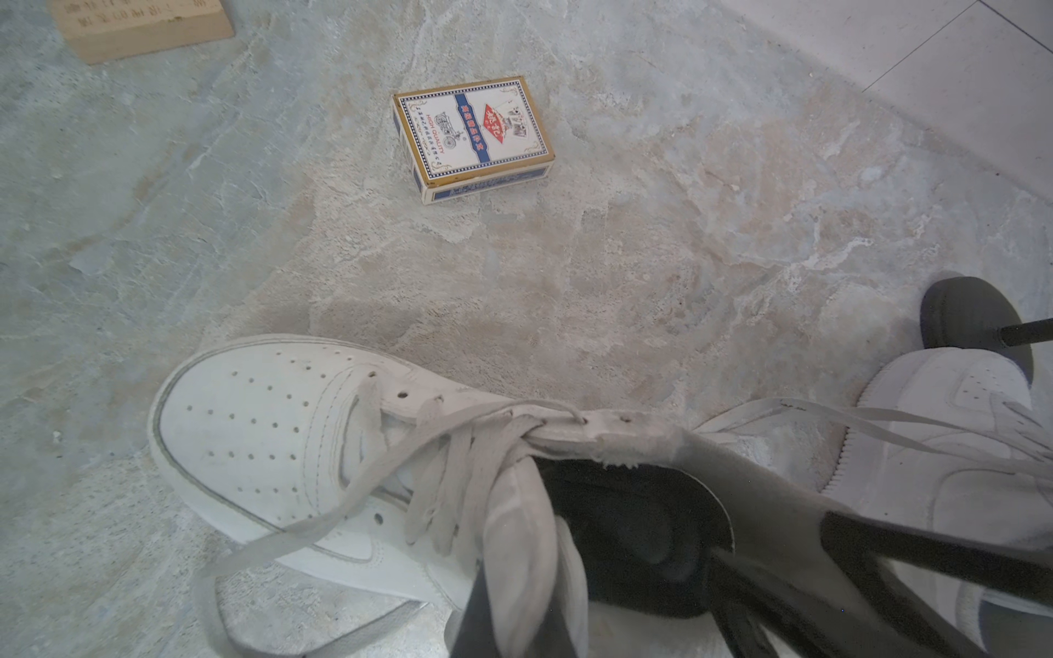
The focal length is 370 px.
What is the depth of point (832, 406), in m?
0.264
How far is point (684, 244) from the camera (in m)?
0.258
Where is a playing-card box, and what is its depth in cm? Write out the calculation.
Pixel: (473, 140)
Edges: (406, 150), (539, 120)
Size in the image = sqrt((539 - 406)^2 + (150 - 120)^2) = 136 px
Physical size: about 8.6 cm
Depth = focal length * physical size / size in the image = 370 * 8.6 / 136 = 23.4 cm
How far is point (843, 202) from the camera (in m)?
0.309
